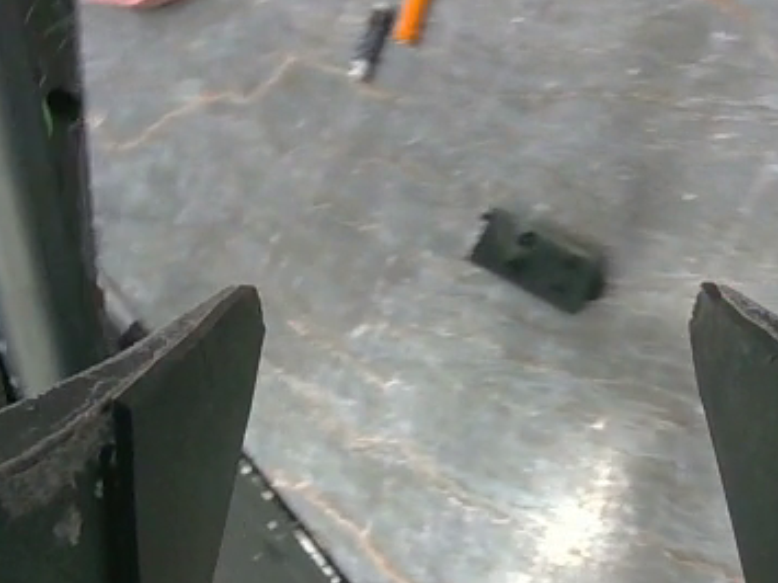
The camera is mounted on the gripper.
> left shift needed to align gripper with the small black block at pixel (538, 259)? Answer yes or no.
no
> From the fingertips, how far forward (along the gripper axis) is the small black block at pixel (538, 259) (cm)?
Ignoring sideways offset, the small black block at pixel (538, 259) is ahead of the fingertips along the gripper's axis by 13.0 centimetres.
